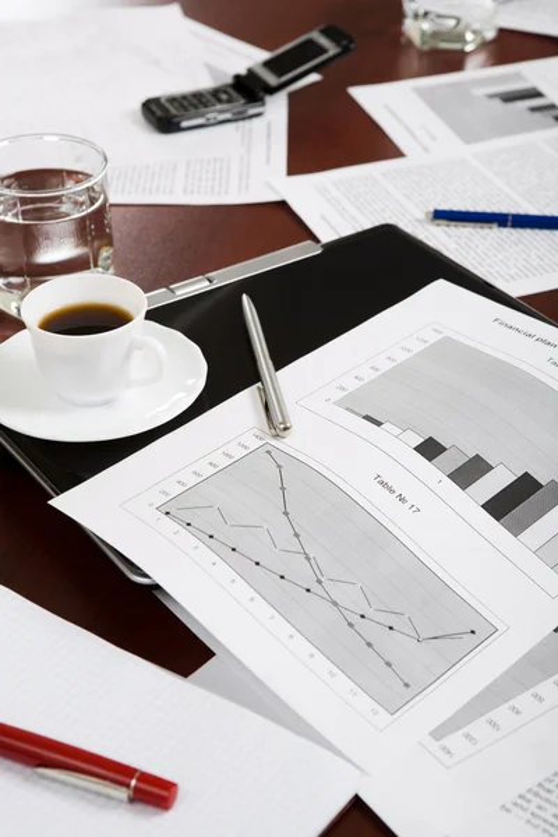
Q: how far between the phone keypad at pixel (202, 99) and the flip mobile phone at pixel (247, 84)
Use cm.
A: 4.4
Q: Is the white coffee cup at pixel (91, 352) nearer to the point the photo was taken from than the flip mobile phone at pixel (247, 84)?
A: Yes
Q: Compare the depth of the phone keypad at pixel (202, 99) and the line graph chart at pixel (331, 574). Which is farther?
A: phone keypad
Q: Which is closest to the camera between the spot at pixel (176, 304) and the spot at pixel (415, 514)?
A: spot at pixel (415, 514)
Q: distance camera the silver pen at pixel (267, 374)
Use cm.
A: 85.5
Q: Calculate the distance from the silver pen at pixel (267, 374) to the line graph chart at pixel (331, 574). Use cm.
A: 15.4
